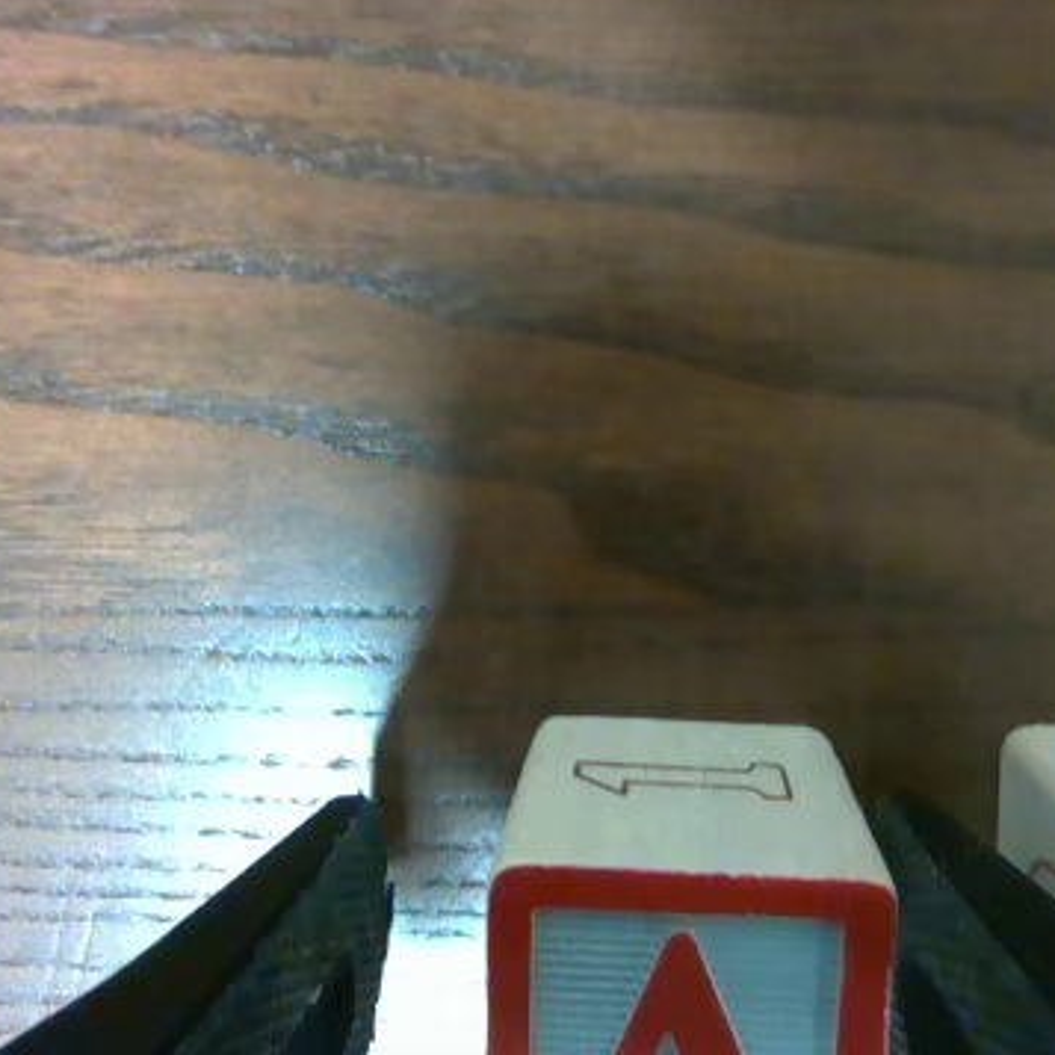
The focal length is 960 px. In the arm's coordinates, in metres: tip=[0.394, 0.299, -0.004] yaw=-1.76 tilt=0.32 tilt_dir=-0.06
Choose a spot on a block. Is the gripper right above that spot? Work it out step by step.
Block: at (692, 882)
Where the gripper would land: (612, 870)
Error right in the image ≈ 0.008 m
Error up in the image ≈ 0.012 m
Image right, in the arm's axes = (cos(yaw), sin(yaw)) = (cos(-1.76), sin(-1.76)) = (-0.188, -0.982)
Image up, in the arm's axes = (-sin(yaw), cos(yaw)) = (0.982, -0.188)
Move = error right × image right + error up × image up = 0.008 × (-0.188, -0.982) + 0.012 × (0.982, -0.188) = (0.010, -0.010) m
Goal = tip + move = (0.394, 0.299) + (0.010, -0.010) = (0.404, 0.289) m
Length of the move = √(0.010² + (-0.010)²) = 0.014 m
Lined up (within 0.02 m)? 0.014 < 0.02, so yes
